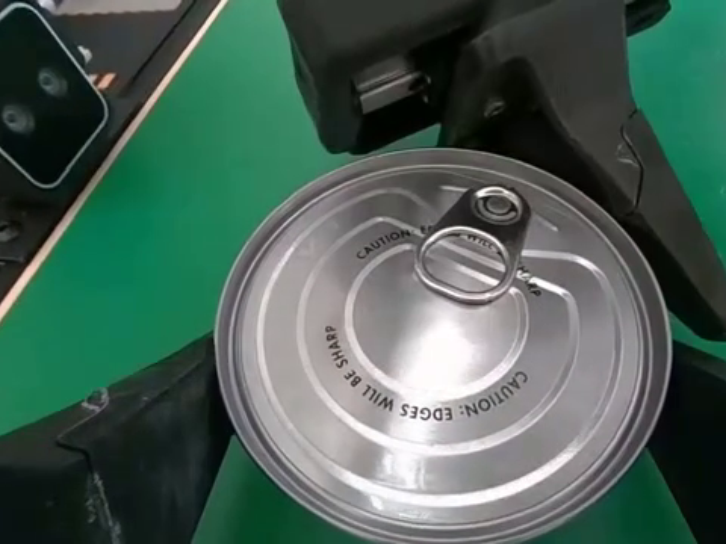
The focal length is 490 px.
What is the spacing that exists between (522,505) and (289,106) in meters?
0.160

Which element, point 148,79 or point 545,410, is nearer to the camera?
point 545,410

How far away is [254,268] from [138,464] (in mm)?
44

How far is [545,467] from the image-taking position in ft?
0.274

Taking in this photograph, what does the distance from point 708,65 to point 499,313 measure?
15.3 cm

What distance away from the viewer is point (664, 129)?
0.510ft

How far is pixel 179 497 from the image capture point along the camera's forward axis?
80mm

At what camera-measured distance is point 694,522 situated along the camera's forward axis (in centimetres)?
8.0

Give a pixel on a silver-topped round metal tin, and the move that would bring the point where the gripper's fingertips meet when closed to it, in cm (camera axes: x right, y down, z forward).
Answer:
[445,355], offset (-0.3, -0.3, -1.4)

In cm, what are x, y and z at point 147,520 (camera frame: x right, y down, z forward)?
(-3.1, 3.6, 7.2)

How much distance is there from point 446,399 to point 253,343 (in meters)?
0.039

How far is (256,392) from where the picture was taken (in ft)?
0.311

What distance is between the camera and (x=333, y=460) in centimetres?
8.9

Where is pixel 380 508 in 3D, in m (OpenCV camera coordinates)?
(0.003, 0.041, 0.084)

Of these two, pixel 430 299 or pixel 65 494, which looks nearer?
pixel 65 494

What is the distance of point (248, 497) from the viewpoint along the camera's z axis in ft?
0.380

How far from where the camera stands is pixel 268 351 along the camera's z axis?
0.099 m

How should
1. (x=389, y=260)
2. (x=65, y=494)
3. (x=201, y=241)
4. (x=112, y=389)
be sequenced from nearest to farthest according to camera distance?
(x=65, y=494), (x=112, y=389), (x=389, y=260), (x=201, y=241)
